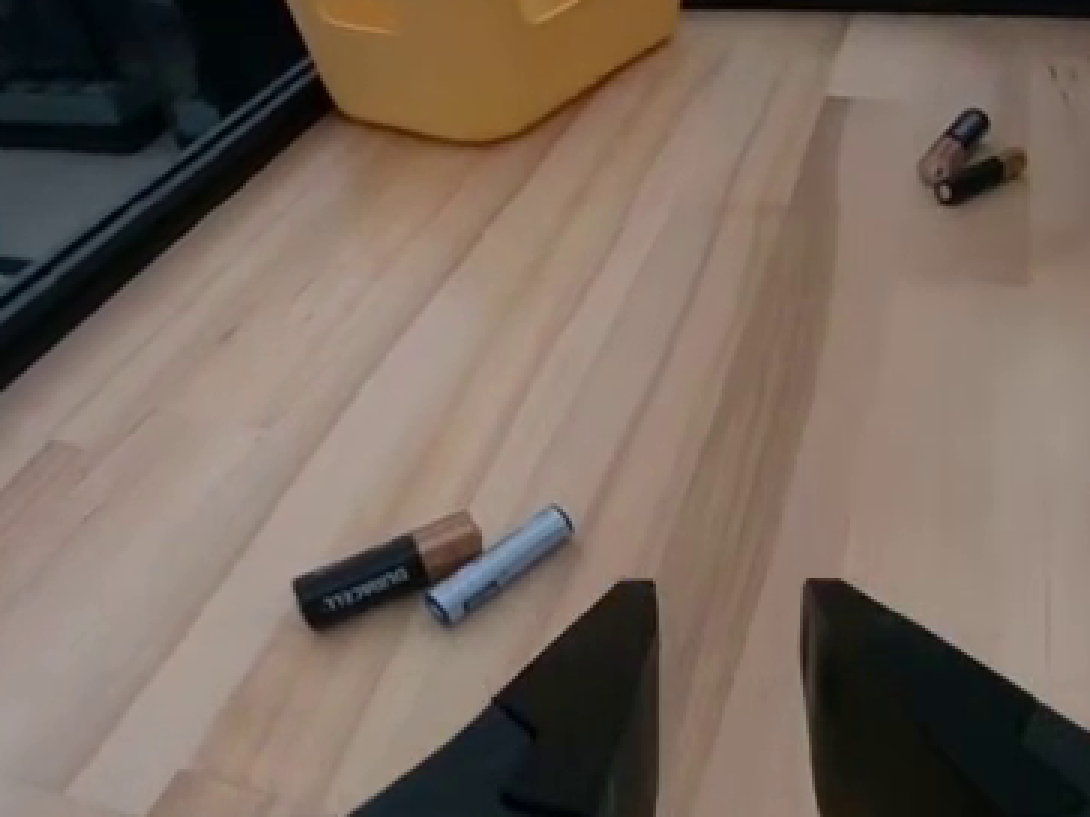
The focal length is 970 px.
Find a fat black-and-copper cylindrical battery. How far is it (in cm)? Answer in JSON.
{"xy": [417, 561], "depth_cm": 25.1}
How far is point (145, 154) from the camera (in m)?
2.45
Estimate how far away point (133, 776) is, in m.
0.22
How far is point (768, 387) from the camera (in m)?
0.31
